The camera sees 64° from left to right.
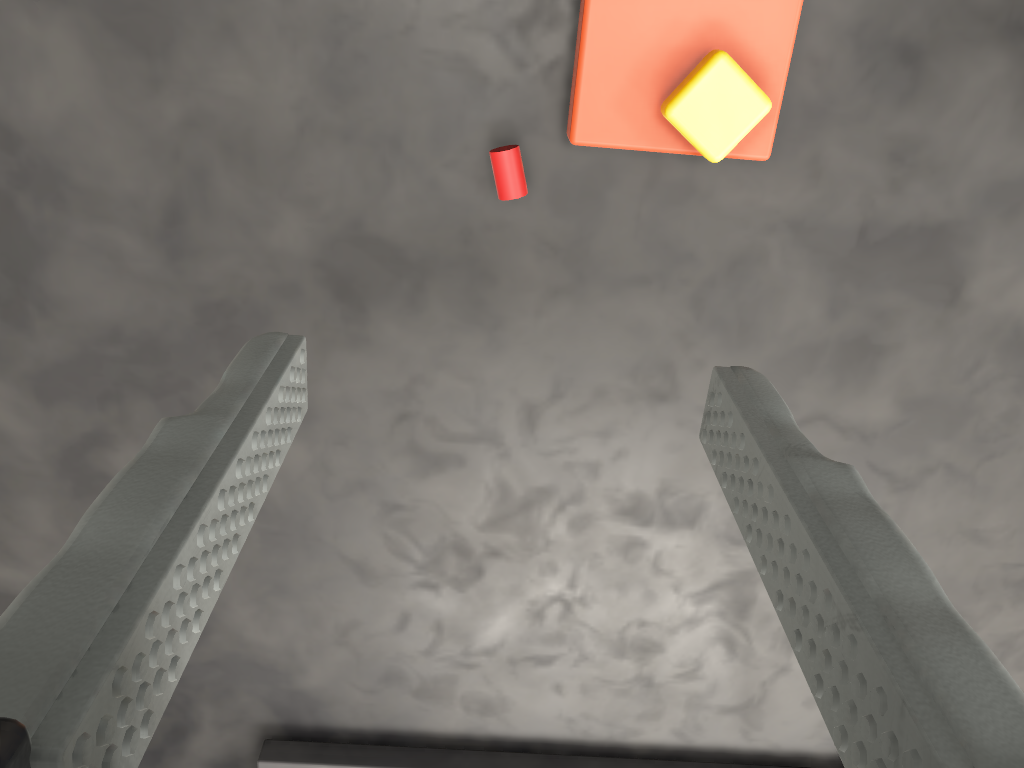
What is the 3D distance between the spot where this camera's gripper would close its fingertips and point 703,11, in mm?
243

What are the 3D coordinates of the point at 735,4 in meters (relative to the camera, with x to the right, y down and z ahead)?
(0.091, -0.155, 0.337)

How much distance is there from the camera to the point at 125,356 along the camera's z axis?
0.42 meters

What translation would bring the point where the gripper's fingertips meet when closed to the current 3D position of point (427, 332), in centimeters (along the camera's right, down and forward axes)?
(-4.2, -2.7, 25.3)

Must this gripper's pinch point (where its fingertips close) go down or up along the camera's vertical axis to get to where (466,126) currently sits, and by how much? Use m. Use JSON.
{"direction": "up", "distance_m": 0.119}

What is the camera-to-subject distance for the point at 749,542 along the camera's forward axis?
5.40 inches

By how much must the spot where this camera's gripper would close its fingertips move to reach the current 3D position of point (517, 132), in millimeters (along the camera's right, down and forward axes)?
(3, -116, 211)

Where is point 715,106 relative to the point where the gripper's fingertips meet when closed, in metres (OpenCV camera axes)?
(0.084, -0.115, 0.171)

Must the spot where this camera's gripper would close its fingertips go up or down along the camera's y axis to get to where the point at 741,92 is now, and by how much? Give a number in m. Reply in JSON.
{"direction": "up", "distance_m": 0.120}

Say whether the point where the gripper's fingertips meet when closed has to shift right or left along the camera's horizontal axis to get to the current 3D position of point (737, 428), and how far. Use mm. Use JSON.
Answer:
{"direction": "right", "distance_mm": 41}

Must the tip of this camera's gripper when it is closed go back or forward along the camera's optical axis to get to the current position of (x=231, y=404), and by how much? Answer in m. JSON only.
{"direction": "back", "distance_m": 0.036}

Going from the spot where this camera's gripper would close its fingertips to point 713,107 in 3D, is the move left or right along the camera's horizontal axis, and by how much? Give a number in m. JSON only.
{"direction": "right", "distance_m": 0.084}

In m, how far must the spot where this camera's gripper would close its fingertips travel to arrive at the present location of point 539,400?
0.27

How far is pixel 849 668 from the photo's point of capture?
99mm

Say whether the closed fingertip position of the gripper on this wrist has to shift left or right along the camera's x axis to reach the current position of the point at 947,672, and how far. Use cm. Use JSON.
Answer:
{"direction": "right", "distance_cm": 4.8}

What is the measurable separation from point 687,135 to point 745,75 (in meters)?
0.03

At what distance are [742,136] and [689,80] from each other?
3.2 cm

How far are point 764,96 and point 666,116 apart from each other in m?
0.04

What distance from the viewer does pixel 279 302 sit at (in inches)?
16.29

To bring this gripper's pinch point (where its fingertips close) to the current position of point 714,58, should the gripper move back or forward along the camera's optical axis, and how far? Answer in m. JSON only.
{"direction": "forward", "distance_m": 0.164}
